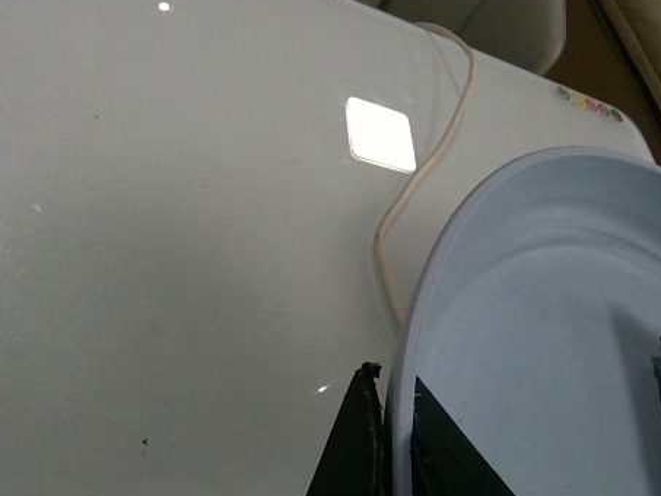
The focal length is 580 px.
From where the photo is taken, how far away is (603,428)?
0.136 metres

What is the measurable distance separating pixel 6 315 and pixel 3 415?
5.6 centimetres

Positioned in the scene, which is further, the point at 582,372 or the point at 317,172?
the point at 317,172

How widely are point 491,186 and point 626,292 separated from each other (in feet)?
0.273

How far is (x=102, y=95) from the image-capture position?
1.415 ft

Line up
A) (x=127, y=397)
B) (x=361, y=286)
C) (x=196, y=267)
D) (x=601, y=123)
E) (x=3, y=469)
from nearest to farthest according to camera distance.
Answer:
1. (x=3, y=469)
2. (x=127, y=397)
3. (x=196, y=267)
4. (x=361, y=286)
5. (x=601, y=123)

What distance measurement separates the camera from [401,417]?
3.25 inches

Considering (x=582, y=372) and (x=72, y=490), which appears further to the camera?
(x=72, y=490)

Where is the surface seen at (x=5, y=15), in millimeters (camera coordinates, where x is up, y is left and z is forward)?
(174, 243, 426)

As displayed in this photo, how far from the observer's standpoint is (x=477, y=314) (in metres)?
0.133

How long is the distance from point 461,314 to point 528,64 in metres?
0.805

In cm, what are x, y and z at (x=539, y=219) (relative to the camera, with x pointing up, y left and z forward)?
(0.7, -5.3, 15.0)

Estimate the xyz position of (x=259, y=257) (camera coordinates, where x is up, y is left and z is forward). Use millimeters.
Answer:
(-7, 52, 423)

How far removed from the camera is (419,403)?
0.086 m

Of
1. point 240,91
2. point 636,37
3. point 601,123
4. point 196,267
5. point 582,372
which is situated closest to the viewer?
point 582,372

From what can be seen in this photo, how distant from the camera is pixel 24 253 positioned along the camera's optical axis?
342 millimetres

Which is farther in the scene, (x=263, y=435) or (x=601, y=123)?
(x=601, y=123)

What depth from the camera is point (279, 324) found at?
0.401 meters

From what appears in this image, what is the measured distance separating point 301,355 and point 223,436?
3.13 inches

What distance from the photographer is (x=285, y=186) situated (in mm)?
472

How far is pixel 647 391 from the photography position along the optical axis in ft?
0.496

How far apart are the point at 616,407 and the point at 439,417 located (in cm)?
8.1

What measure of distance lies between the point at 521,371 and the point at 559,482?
24mm
